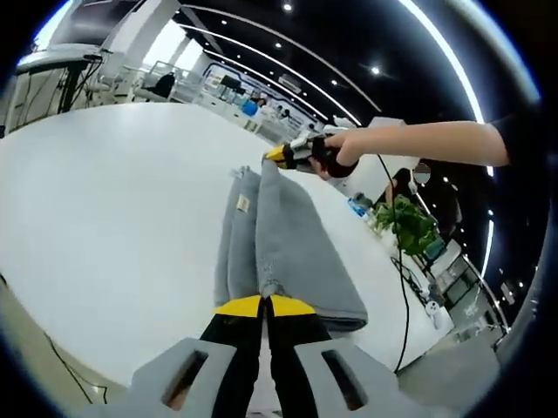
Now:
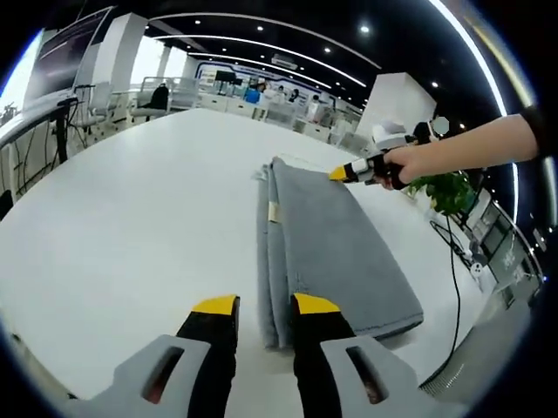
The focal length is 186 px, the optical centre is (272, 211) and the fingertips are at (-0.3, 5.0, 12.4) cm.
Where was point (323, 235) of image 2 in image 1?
[287, 233]
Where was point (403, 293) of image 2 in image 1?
[349, 294]
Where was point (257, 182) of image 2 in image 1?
[233, 179]
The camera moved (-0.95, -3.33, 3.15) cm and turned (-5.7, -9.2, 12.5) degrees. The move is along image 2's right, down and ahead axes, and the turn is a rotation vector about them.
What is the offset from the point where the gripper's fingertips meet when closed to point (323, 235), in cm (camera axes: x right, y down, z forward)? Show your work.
In image 1: (287, 233)
Lens distortion: small
Without the rotation = (287, 233) rotated by (5.7, 9.2, -12.5) degrees = (320, 208)
Parallax in y = 208 - 235 = -27 px
Pixels from centre = 208 - 211 = -3 px
Depth = (focal length · move down - pixels from centre · move ahead) / parallax = (186 · (-3.33) - (-3) · 3.15) / (-27) = (-619.38 - (-9.45)) / (-27) = -609.93 / (-27) = 22.6 cm
Right of the camera ≈ 6.4 cm
Down from the camera ≈ 3.0 cm
Offset = (right, down, depth) - fingertips = (6.4, 3.0, 22.6) - (-0.3, 5.0, 12.4) = (6.7, -2.0, 10.2) cm
Between the fingers? no
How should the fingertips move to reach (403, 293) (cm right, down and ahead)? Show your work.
In image 1: (349, 294)
Lens distortion: too large to triangulate
Estimated depth ≈ 15.4 cm
Right of the camera ≈ 14.6 cm
Down from the camera ≈ 9.2 cm
Offset = (right, down, depth) - fingertips = (14.6, 9.2, 15.4) - (-0.3, 5.0, 12.4) = (14.9, 4.2, 3.0) cm
Between the fingers? no
